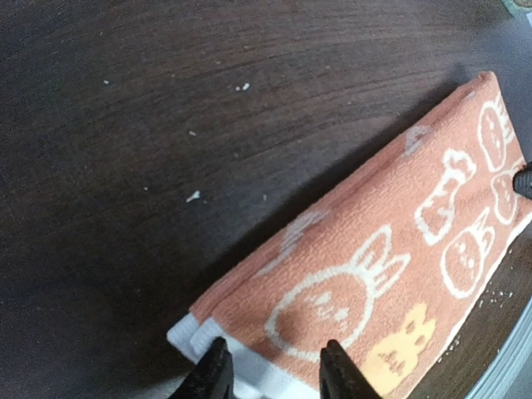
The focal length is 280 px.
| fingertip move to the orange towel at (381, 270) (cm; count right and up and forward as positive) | [4.5, 1.5, 2.9] |
